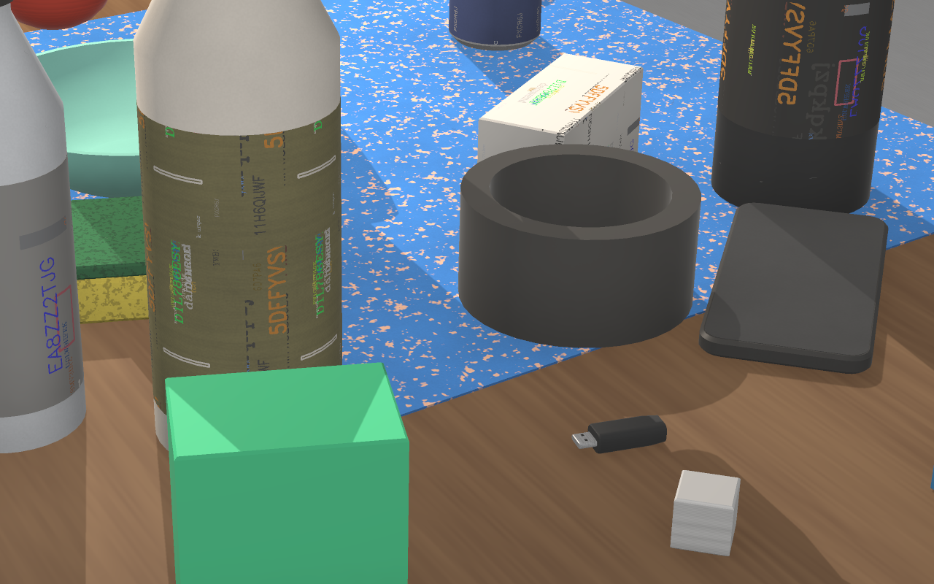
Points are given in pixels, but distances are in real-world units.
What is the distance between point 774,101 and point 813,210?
0.177 ft

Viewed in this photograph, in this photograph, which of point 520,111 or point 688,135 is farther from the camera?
point 688,135

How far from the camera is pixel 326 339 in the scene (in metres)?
0.68

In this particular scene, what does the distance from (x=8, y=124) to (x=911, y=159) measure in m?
0.49

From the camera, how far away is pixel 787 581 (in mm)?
634

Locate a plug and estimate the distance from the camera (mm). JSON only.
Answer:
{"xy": [622, 434], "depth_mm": 702}

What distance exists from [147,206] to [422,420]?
13.6cm

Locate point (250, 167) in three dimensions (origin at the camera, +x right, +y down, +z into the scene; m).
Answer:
(-0.071, -0.041, 0.634)

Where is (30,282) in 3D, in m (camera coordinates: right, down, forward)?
(-0.152, -0.003, 0.670)

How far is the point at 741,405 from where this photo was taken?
0.74 m

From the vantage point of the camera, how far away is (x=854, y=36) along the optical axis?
85.7cm

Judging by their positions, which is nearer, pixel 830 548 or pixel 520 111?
pixel 830 548

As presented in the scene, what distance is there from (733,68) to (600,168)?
0.10m

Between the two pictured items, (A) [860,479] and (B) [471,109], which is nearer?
(A) [860,479]

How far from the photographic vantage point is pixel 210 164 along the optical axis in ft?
2.08

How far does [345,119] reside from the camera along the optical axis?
39.14 inches

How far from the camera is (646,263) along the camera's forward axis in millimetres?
766

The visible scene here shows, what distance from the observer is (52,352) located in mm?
687
